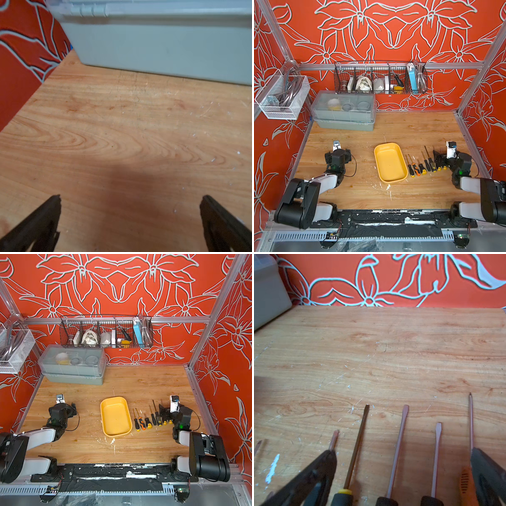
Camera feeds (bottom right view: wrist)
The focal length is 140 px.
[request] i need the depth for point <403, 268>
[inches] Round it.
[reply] 15 inches.
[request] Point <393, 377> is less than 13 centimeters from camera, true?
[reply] No.
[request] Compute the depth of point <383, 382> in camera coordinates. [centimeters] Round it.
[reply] 24 centimeters.
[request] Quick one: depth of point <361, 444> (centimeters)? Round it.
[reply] 18 centimeters.
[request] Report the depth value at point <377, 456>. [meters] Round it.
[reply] 0.17 meters.
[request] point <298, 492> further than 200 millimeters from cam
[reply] No.
